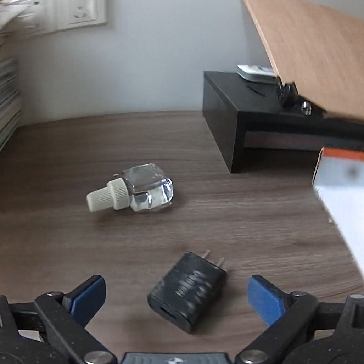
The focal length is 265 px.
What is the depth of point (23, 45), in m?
0.322
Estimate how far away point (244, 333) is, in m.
0.158
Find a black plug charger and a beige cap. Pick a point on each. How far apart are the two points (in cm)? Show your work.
Black plug charger: at (189, 295), depth ≈ 15.7 cm
Beige cap: at (118, 194), depth ≈ 22.5 cm
Difference in the image plane ≈ 9.0 cm
Depth difference = 22.5 - 15.7 = 6.8 cm
Total distance = sqrt(difference in the image plane^2 + depth difference^2) = sqrt(9.0^2 + 6.8^2) = 11.3 cm
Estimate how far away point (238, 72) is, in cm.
35.3
